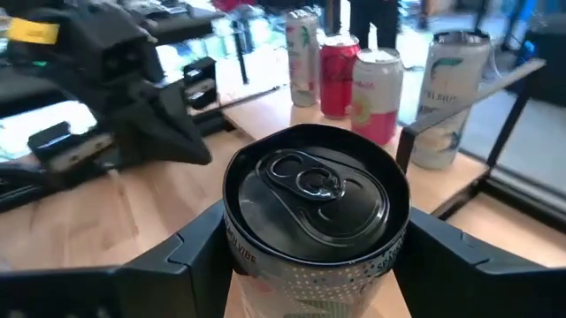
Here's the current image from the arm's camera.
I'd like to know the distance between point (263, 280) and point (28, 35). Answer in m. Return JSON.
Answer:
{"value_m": 0.284}
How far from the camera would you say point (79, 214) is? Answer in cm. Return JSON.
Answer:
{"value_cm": 43.8}
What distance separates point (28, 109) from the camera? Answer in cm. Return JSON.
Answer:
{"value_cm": 78.0}
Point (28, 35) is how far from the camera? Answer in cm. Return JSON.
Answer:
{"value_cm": 22.7}
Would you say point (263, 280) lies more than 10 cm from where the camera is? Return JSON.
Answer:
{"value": false}
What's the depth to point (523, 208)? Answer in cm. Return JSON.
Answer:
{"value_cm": 35.1}
